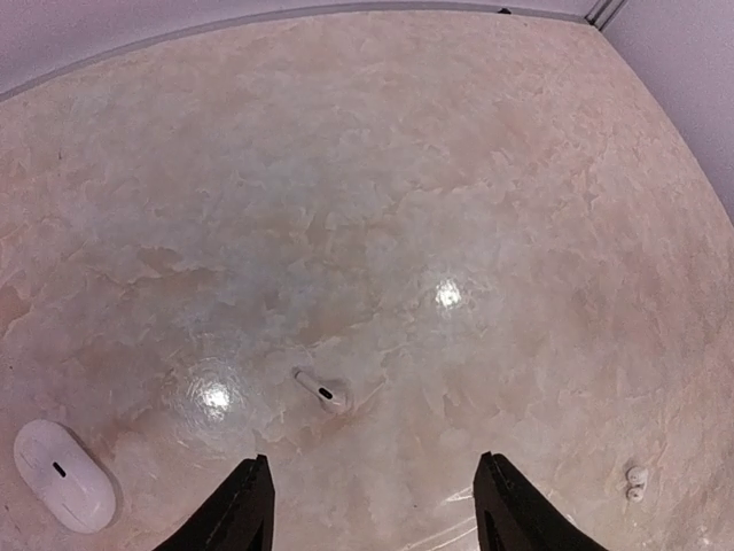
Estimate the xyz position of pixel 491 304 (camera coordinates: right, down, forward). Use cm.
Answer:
(8.2, 1.9, 26.0)

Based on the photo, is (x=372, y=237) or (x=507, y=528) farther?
(x=372, y=237)

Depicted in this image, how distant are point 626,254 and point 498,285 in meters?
0.16

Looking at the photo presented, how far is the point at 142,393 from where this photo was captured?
0.19 m

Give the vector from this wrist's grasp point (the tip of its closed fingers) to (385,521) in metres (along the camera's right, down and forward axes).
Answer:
(0.009, 0.085, 0.102)

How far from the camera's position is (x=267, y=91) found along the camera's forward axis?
0.28 m

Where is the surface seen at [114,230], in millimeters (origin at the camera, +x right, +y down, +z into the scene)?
(-156, -28, 215)

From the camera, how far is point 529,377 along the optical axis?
0.25 metres

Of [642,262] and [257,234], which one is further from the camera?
[642,262]

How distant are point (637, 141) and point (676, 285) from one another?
0.608 ft

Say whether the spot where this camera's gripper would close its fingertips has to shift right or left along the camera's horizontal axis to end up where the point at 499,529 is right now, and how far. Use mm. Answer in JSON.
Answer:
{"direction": "right", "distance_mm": 28}

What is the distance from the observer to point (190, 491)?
178mm

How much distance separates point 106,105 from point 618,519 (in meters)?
0.50

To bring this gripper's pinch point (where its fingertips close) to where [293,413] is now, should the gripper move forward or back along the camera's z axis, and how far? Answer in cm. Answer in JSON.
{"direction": "forward", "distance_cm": 11.3}

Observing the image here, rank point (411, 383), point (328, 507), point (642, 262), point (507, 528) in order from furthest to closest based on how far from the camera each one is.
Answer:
point (642, 262) → point (411, 383) → point (328, 507) → point (507, 528)

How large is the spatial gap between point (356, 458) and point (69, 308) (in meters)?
0.19

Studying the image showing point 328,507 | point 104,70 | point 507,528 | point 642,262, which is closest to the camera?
point 507,528

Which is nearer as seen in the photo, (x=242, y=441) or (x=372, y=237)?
(x=242, y=441)

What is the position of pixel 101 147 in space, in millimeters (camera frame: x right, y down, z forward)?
(-186, -90, 230)

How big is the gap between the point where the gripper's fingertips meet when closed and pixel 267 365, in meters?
0.13

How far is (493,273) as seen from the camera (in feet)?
0.89

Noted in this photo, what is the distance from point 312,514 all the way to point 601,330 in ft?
0.80

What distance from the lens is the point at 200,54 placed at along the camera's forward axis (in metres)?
0.28

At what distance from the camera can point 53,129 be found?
22.5 cm

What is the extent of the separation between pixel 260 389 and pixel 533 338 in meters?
0.18

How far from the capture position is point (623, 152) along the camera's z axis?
0.38 m

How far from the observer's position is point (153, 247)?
0.22 meters
